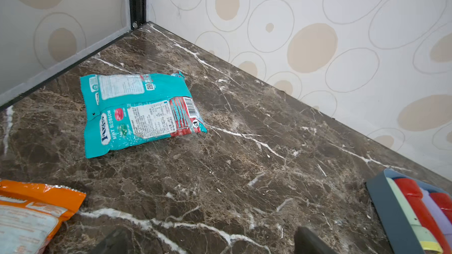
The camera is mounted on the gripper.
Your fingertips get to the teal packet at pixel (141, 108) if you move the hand 10.0 cm left, 1.7 cm up and 17.7 cm forward.
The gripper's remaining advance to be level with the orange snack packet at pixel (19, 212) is 4.1 cm.
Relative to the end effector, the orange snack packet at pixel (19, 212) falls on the left.
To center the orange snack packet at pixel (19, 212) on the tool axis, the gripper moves 16.3 cm left and 2.8 cm down.
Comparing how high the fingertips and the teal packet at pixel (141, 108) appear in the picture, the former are lower.
